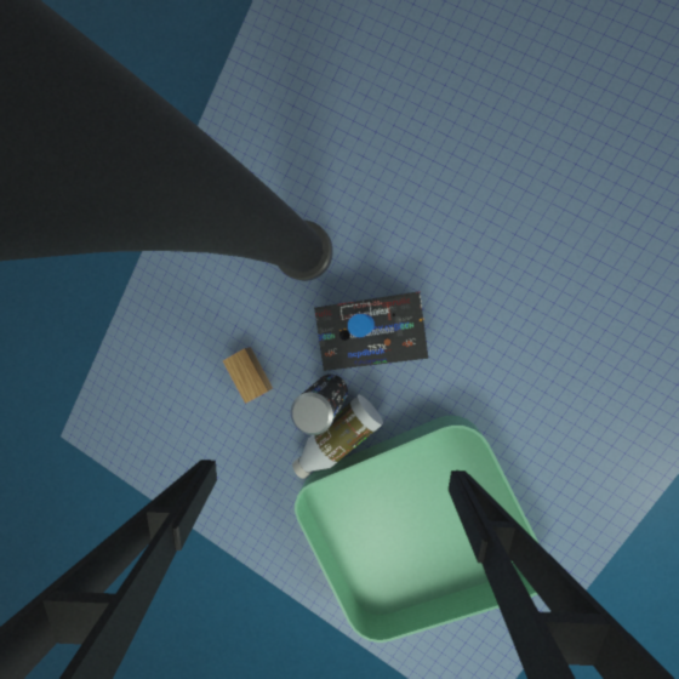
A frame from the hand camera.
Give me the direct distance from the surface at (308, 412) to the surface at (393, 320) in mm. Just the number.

171

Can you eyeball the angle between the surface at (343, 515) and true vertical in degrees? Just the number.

90

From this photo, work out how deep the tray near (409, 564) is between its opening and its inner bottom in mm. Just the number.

43

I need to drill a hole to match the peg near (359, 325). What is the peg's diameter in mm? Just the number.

29

